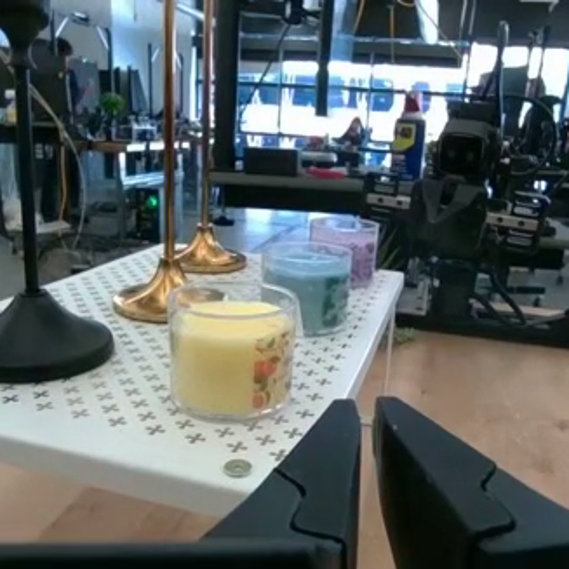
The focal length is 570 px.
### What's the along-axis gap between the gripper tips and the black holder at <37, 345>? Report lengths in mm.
125

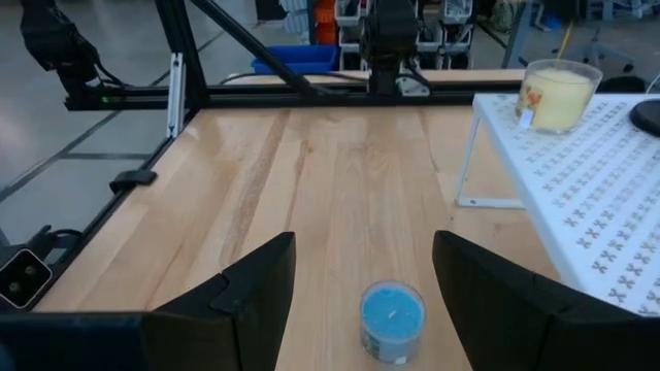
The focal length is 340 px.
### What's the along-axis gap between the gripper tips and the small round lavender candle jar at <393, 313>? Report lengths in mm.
114

